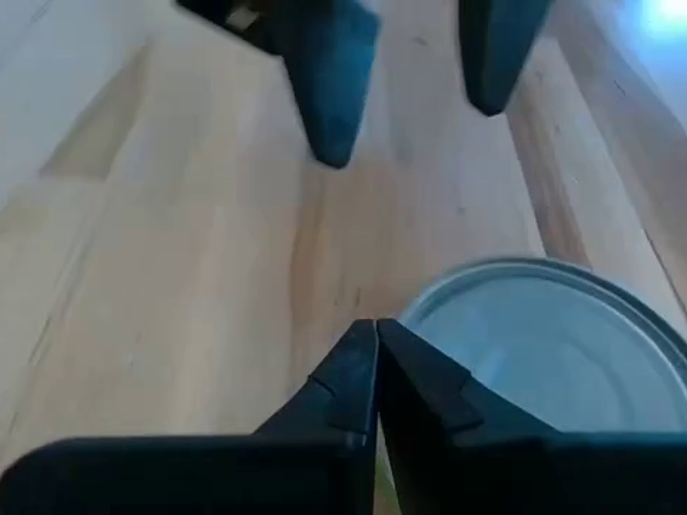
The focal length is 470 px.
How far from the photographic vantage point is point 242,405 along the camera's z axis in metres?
0.14

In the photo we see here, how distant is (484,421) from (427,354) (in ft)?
0.08

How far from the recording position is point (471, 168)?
0.21m

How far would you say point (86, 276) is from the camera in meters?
0.17

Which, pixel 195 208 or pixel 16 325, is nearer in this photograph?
pixel 16 325

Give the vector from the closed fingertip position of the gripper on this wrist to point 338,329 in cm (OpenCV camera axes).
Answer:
(-1.1, 0.6, 5.1)

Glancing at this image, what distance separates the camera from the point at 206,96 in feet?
0.78

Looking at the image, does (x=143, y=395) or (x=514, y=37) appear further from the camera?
(x=143, y=395)

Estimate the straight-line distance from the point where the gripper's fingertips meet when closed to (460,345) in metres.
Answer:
0.05

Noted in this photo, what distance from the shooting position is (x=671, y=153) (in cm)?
22.1

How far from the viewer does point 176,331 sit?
15.8 cm

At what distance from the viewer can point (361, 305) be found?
0.546ft

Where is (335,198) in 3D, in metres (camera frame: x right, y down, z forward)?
(-0.003, -0.025, 0.197)

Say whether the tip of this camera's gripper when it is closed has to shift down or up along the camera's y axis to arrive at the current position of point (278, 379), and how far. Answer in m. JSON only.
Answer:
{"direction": "down", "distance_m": 0.021}

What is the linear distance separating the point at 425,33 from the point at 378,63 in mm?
46

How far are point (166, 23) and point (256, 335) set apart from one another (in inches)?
8.74

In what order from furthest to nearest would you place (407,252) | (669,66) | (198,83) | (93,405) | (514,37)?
(669,66), (198,83), (407,252), (93,405), (514,37)

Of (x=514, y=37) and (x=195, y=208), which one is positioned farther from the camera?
(x=195, y=208)

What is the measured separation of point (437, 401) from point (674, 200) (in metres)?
0.19

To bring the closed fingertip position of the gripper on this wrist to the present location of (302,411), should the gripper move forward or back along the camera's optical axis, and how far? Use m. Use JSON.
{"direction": "back", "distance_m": 0.045}

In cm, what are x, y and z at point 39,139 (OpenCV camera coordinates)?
(-14.2, -5.5, 21.4)

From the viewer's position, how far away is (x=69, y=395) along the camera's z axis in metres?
0.14

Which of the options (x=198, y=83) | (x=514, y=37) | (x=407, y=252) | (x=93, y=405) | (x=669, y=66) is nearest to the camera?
(x=514, y=37)

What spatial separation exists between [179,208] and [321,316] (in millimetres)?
78

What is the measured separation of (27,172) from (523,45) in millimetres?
203

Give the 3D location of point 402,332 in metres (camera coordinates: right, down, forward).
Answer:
(0.012, 0.016, 0.097)

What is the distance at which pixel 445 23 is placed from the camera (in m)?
0.29
